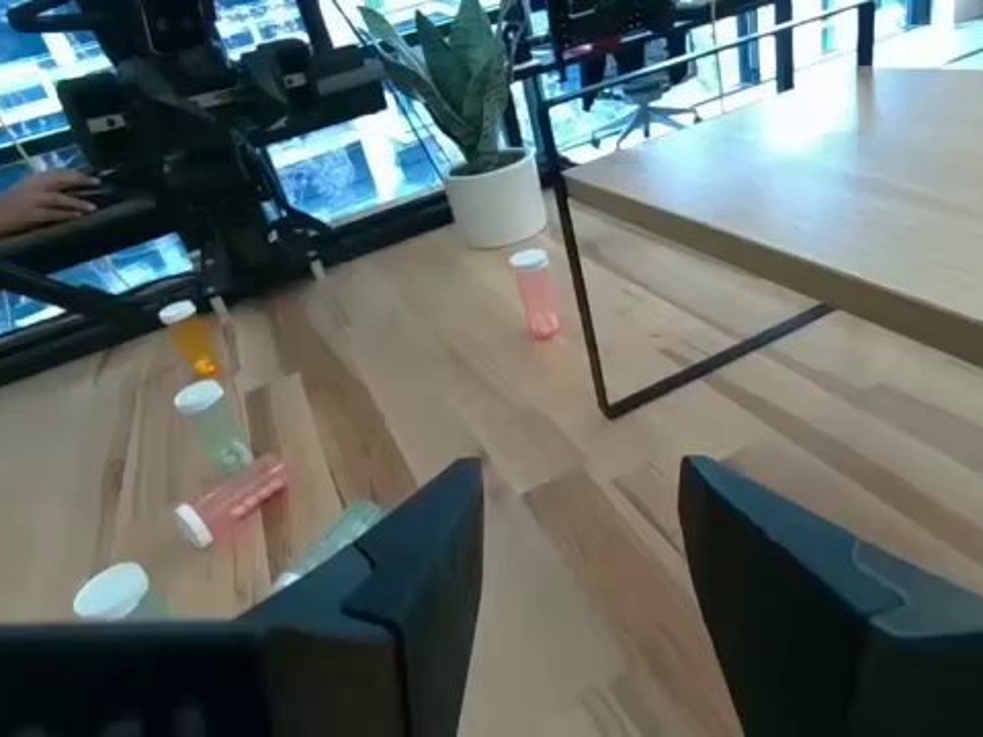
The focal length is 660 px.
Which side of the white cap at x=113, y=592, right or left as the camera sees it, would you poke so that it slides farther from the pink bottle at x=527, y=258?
right
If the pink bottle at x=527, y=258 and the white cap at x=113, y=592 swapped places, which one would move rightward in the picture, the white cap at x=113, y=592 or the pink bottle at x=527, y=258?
the white cap
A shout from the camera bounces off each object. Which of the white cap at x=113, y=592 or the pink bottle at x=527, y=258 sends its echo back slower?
the pink bottle
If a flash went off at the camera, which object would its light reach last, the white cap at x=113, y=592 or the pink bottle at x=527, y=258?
the pink bottle
